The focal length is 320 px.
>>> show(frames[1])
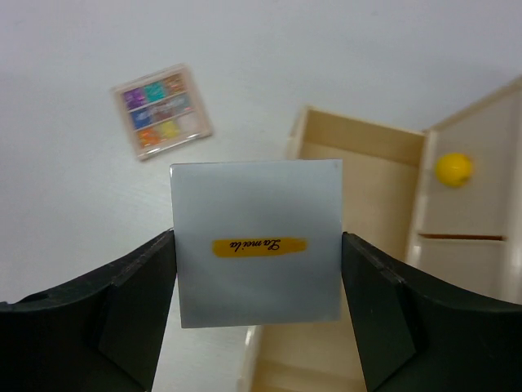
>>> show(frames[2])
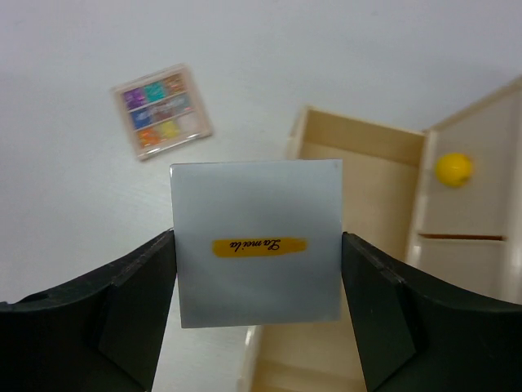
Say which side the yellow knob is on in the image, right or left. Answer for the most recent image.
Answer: Right.
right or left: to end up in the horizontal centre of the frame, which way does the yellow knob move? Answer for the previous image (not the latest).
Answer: Left.
